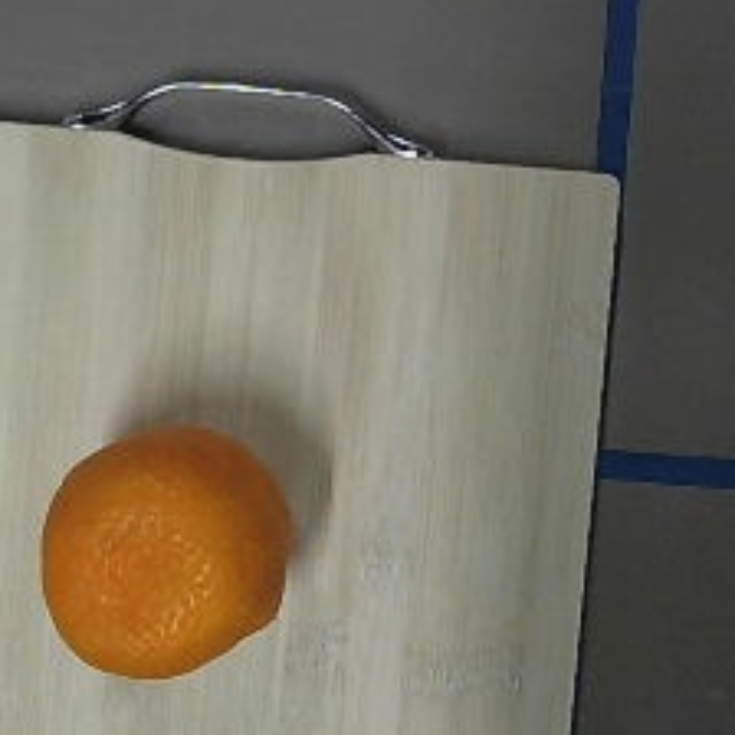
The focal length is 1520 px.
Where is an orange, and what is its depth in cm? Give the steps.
Location: (168, 552)
Edges: (53, 622), (273, 479)
Apparent size = √((273 - 53)² + (622 - 479)²) = 262 px
Real size ≈ 7.4 cm
Depth = focal length · real size / apparent size = 1520 · 7.4 / 262 = 42.9 cm
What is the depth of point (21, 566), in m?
0.494
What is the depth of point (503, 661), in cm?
49.2
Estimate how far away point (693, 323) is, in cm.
49.3
